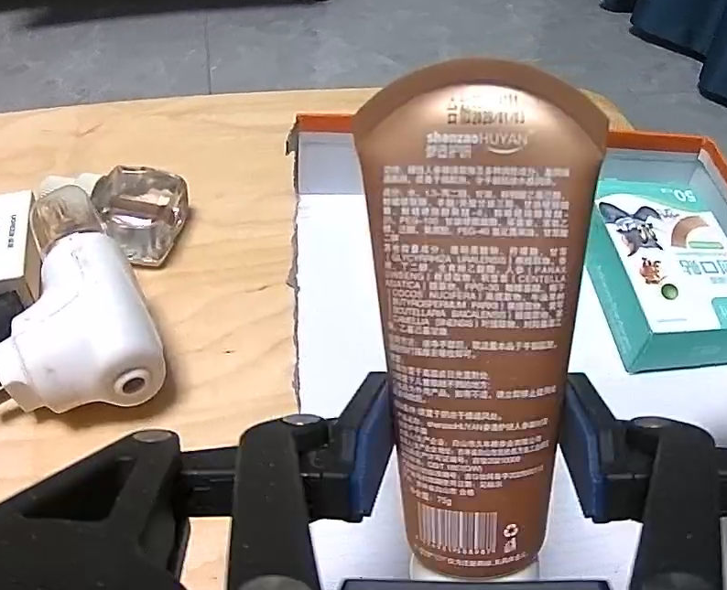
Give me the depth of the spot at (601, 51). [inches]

approx. 51.9 inches

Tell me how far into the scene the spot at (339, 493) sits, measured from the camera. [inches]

approx. 4.3 inches

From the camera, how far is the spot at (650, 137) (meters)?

approx. 0.339 meters

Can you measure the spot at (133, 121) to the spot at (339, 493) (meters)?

approx. 0.345 meters

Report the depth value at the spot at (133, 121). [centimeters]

approx. 39.4 centimeters

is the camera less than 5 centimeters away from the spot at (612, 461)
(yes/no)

no

